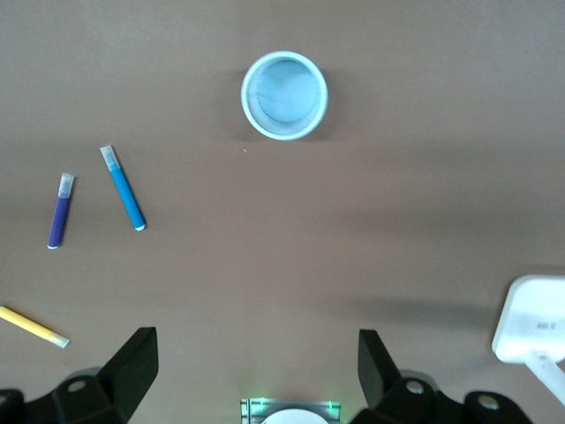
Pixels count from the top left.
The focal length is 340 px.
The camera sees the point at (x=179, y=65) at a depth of 44.3 centimeters.
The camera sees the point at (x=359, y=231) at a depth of 52.0 centimeters.
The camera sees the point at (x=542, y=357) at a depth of 54.8 centimeters.
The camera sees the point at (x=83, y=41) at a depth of 43.7 centimeters.
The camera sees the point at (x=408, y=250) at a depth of 52.9 centimeters.
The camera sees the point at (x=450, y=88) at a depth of 44.0 centimeters.
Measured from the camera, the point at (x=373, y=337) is 13.5 centimeters away.
